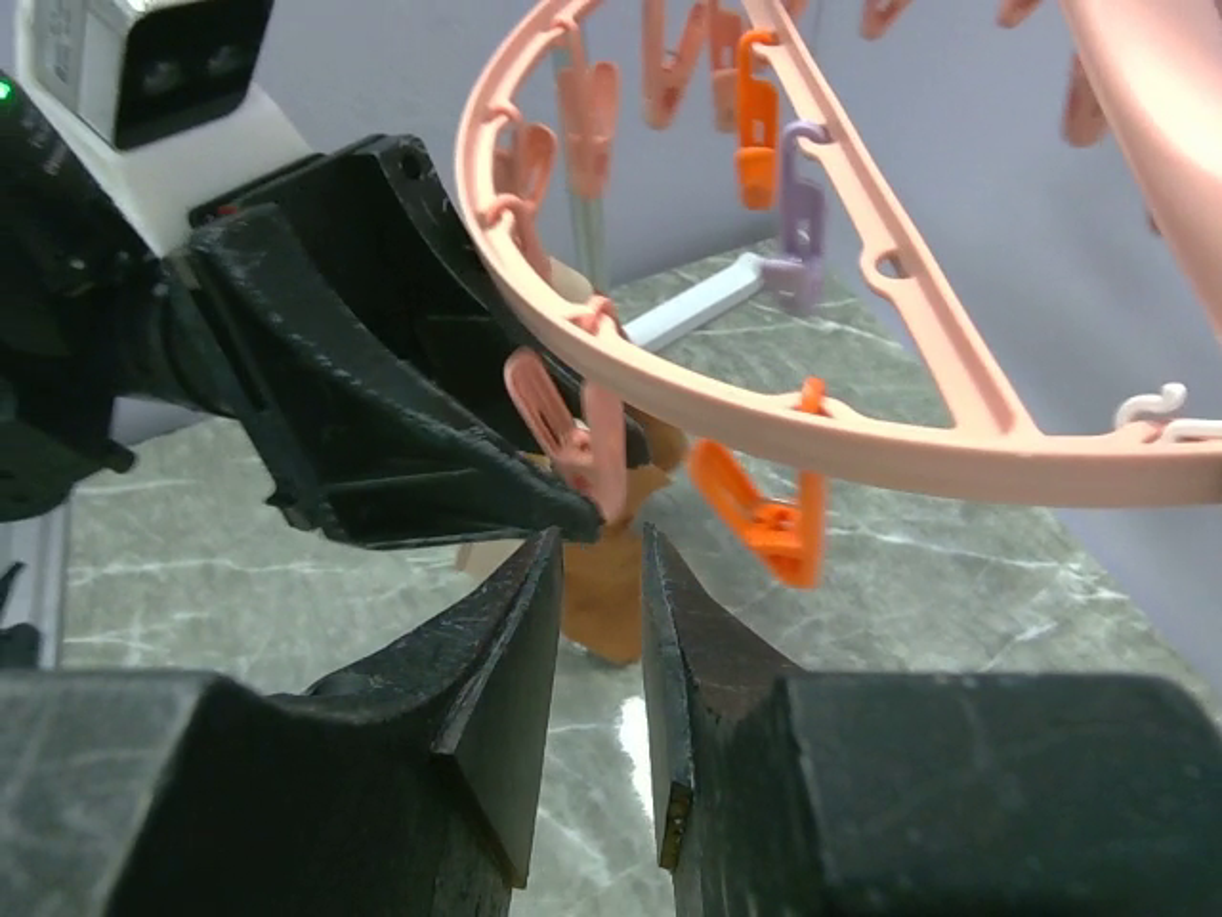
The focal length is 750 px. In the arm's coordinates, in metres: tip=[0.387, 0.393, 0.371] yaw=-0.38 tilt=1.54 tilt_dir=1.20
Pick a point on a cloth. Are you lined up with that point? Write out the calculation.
Cloth: pixel (606, 597)
Where the gripper would land if lowered vertically: (654, 871)
Gap right in the image: about -0.029 m
Gap up in the image: about 0.152 m
Image right, in the arm's axes = (cos(yaw), sin(yaw)) = (cos(-0.38), sin(-0.38)) = (0.929, -0.371)
Image up, in the arm's axes = (-sin(yaw), cos(yaw)) = (0.371, 0.929)
Move = gap right * image right + gap up * image up = -0.029 * (0.929, -0.371) + 0.152 * (0.371, 0.929) = (0.029, 0.152) m
Goal = tip + move = (0.387, 0.393) + (0.029, 0.152) = (0.416, 0.545) m
Length of the move = sqrt(0.029^2 + 0.152^2) = 0.155 m
Lined up (within 0.02 m)? 0.155 >= 0.02, so no
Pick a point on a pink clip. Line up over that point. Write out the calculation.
Pink clip: pixel (573, 444)
Where the gripper would land if lowered vertically: (654, 871)
Gap right in the image: about -0.013 m
Gap up in the image: about 0.056 m
Image right, in the arm's axes = (cos(yaw), sin(yaw)) = (cos(-0.38), sin(-0.38)) = (0.929, -0.371)
Image up, in the arm's axes = (-sin(yaw), cos(yaw)) = (0.371, 0.929)
Move = gap right * image right + gap up * image up = -0.013 * (0.929, -0.371) + 0.056 * (0.371, 0.929) = (0.009, 0.057) m
Goal = tip + move = (0.387, 0.393) + (0.009, 0.057) = (0.396, 0.450) m
Length of the move = sqrt(0.009^2 + 0.057^2) = 0.058 m
Lined up already (within 0.02 m)? 0.058 >= 0.02, so no
